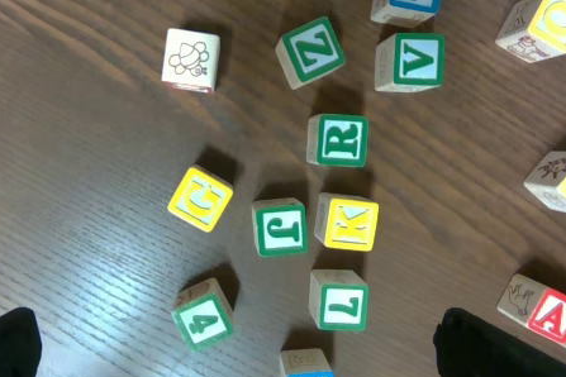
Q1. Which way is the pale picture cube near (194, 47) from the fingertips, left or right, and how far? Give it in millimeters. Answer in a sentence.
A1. The TCP must translate sideways to align with the pale picture cube near (194, 47), by 23mm to the left.

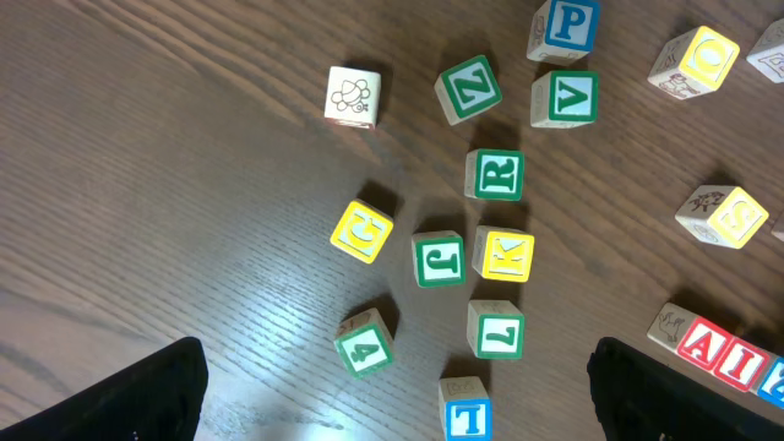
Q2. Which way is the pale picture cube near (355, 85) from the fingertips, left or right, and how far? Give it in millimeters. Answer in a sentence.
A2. The TCP must translate sideways to align with the pale picture cube near (355, 85), by 23mm to the left.

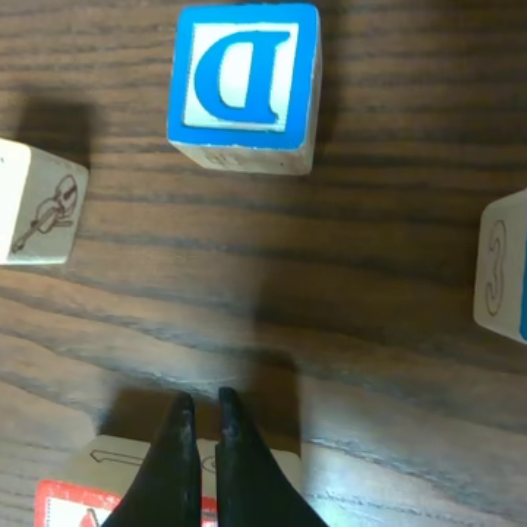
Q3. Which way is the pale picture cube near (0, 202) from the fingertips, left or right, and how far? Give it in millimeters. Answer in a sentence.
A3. The TCP must translate sideways to align with the pale picture cube near (0, 202), by 47mm to the left.

